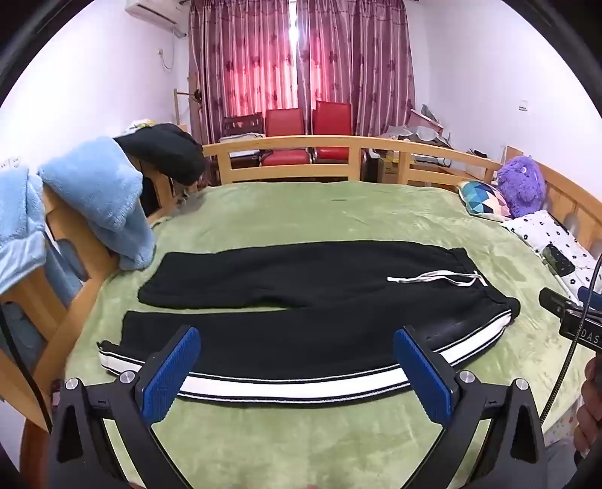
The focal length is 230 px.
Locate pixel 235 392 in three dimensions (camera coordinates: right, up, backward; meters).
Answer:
(-0.095, -0.206, -0.316)

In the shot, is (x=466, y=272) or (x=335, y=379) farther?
(x=466, y=272)

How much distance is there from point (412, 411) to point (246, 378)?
280 millimetres

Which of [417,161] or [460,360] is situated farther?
[417,161]

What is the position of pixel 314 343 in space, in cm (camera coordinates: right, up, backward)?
(3.2, -14.6, -39.3)

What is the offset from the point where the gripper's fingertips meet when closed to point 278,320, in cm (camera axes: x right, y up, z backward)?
(-3.3, -7.9, -30.7)

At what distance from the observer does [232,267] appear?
23.09 inches

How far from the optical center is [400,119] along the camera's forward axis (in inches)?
78.57

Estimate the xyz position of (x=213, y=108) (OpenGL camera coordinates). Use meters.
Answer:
(-0.863, 1.603, -1.925)

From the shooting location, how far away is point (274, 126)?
1950 mm

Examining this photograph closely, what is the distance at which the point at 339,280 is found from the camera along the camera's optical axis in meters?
0.549

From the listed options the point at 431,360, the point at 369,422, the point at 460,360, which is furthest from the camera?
the point at 460,360

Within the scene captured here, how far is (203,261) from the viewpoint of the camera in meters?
0.623

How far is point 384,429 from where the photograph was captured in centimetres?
26.5

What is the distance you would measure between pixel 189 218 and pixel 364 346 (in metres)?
0.830

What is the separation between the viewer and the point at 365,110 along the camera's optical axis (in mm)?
1969

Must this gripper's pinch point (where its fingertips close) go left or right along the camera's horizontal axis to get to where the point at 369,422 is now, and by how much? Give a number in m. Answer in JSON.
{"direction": "right", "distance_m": 0.112}

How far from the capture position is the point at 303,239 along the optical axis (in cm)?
71.8

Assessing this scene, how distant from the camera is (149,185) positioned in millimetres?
813

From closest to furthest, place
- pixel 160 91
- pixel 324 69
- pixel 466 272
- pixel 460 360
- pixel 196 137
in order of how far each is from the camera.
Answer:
pixel 460 360, pixel 466 272, pixel 160 91, pixel 324 69, pixel 196 137

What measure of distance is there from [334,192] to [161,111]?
5.649 ft

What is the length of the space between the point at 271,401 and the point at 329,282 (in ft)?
1.024

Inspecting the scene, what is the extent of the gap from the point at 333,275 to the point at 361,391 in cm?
30.4

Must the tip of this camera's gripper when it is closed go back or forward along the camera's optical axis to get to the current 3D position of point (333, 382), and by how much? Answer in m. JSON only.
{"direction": "forward", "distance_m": 0.199}

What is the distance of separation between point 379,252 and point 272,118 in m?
1.943

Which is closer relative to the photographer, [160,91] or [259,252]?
[259,252]

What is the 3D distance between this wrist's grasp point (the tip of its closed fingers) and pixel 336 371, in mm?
267
